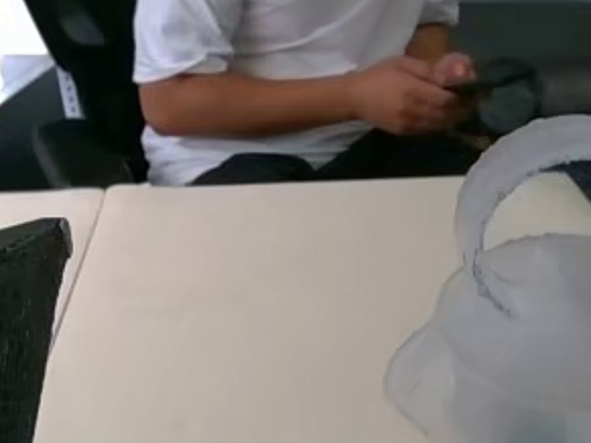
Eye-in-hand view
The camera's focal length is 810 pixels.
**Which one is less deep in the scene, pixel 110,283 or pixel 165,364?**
pixel 165,364

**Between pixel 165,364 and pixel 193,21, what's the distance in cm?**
roughly 56.8 cm

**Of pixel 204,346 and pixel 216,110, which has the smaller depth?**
pixel 204,346

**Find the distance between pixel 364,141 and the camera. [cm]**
roughly 104.6 cm

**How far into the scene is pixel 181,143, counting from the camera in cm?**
roughly 101.5 cm

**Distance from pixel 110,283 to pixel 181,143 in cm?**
roughly 50.9 cm

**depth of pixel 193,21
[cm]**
roughly 92.2 cm

